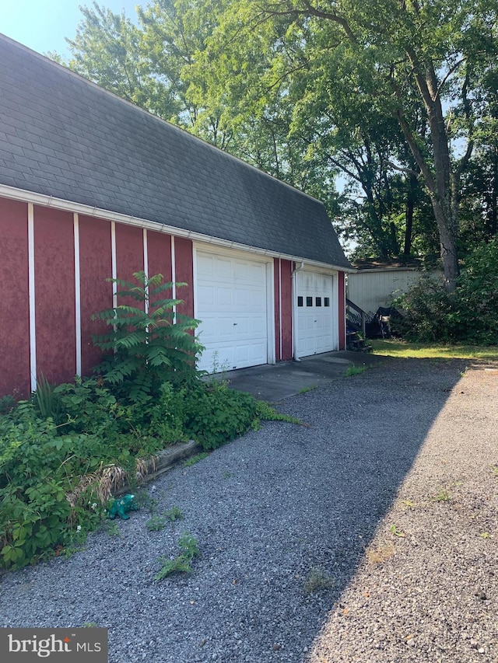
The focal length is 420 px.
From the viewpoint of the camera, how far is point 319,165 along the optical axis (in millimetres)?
24531

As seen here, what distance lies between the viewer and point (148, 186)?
6.76 m

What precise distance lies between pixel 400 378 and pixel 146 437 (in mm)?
6236

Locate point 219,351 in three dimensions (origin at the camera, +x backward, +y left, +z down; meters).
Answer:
(-8.46, 0.59, 0.41)

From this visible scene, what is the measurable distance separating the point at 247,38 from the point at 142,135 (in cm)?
937

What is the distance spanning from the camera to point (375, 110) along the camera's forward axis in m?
17.7

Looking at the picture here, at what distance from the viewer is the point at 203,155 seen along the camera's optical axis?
9.05m

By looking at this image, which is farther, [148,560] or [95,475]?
[95,475]

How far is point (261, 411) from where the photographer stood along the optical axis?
5781 mm

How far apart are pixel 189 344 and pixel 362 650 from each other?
3608mm

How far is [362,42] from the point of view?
44.8ft

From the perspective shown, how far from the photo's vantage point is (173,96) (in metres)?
22.2

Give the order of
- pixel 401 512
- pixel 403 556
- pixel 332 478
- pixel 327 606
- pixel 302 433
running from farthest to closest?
pixel 302 433 > pixel 332 478 > pixel 401 512 > pixel 403 556 > pixel 327 606

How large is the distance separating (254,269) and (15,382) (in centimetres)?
576

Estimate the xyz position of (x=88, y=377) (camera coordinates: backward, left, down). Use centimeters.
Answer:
(-560, 216, 62)

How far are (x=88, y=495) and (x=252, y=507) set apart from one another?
4.33 ft

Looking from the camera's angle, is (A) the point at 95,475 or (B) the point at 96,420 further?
(B) the point at 96,420

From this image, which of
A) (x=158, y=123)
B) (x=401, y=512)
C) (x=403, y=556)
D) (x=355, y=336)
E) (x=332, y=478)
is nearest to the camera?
(x=403, y=556)

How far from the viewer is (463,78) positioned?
20500mm

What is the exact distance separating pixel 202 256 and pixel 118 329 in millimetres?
2990

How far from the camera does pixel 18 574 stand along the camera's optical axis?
2.69 meters

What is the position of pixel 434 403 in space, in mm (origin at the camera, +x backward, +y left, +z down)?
(-6746, -3008, 1160)

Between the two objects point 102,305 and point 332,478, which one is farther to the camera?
point 102,305
